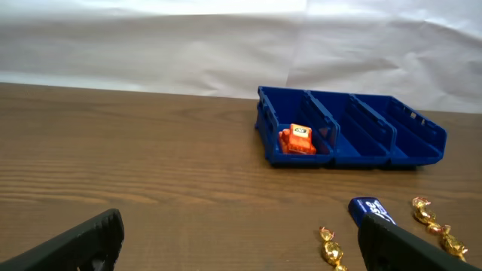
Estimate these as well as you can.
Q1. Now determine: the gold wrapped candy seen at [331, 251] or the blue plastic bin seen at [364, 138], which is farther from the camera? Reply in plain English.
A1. The blue plastic bin is deeper.

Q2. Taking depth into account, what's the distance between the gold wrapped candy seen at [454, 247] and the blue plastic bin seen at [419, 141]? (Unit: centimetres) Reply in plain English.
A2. 20.6 cm or so.

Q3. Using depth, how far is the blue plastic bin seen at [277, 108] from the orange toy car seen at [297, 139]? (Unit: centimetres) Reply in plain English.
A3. Roughly 12.5 cm.

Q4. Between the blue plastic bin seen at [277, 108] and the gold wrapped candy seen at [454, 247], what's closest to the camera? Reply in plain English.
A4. The gold wrapped candy is closest.

